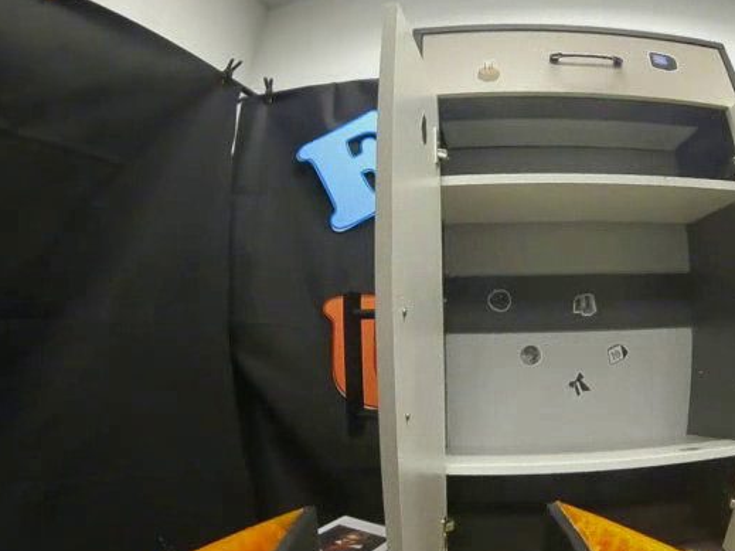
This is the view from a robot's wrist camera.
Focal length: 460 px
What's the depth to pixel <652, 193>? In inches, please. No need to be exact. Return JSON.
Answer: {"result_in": 22}
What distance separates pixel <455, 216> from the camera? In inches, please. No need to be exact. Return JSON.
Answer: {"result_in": 30}
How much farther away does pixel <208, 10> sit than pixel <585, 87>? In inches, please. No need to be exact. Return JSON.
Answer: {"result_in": 33}
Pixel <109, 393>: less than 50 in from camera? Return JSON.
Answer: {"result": true}
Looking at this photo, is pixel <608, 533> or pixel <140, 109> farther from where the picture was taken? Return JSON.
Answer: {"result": "pixel <140, 109>"}
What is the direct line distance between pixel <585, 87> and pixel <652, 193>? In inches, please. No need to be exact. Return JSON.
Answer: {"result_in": 8}
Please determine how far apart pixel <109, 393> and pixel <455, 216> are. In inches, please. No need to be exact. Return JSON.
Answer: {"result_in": 29}
